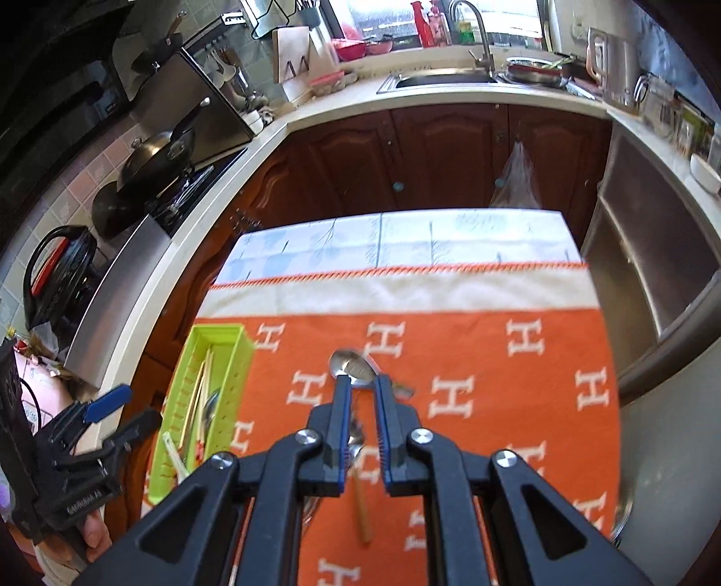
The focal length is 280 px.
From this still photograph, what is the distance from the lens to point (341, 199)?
3.345 ft

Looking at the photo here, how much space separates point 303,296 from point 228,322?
0.15m

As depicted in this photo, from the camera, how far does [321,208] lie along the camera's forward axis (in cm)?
105.0

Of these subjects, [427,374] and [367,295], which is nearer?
[427,374]

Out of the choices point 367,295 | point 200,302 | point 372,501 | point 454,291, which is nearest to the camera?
point 372,501

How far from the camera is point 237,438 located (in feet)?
1.03

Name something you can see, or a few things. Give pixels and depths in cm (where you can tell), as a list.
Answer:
- wok (153, 158): 47.1 cm
- steel cabinet (654, 271)
- steel soup spoon (349, 363): 32.6 cm

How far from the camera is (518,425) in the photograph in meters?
0.24

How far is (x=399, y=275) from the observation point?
0.39 metres

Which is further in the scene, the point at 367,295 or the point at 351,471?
the point at 367,295

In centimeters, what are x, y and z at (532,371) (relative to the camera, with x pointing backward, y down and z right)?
(-26.2, 6.8, 19.3)

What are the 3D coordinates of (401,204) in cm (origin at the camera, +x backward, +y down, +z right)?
(-97.8, -40.0, 15.2)

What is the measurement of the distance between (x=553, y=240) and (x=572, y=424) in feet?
0.92

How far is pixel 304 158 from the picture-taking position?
881 mm

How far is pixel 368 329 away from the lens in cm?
35.2

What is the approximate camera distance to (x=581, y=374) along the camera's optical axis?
238 millimetres

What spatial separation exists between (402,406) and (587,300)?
343 mm

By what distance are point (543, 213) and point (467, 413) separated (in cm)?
36.7
